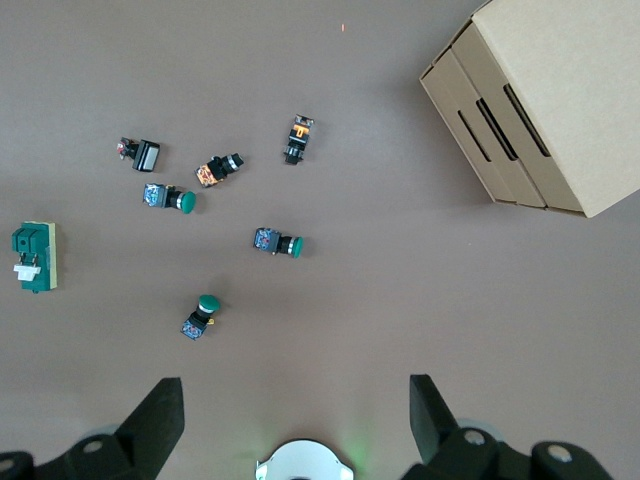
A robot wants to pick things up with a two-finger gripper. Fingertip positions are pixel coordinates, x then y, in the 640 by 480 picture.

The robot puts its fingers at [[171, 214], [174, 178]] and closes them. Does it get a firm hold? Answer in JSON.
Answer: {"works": true}

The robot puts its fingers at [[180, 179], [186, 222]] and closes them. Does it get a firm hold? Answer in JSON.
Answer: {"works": true}

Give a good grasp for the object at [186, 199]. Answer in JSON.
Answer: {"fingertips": [[170, 212], [175, 181]]}

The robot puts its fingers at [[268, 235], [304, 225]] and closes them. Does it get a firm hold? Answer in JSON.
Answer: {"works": false, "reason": "finger_hits_object"}

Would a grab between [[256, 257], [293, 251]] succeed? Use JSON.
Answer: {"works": false, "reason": "finger_hits_object"}

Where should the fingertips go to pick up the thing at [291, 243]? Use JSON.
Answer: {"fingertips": [[276, 256], [283, 225]]}

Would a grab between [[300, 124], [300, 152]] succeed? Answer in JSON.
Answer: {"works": false, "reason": "too_narrow"}

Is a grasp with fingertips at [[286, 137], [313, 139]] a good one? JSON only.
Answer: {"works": true}

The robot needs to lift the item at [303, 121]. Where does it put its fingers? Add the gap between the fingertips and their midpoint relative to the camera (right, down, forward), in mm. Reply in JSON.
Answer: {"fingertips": [[285, 135], [313, 147]], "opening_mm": 50, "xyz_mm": [-38, -165, 637]}

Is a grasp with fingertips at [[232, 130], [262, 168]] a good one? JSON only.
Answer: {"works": false, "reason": "misses"}

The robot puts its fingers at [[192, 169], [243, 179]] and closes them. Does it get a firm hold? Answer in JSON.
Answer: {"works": true}

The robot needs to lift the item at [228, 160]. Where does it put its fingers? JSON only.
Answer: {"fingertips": [[212, 154], [232, 182]]}

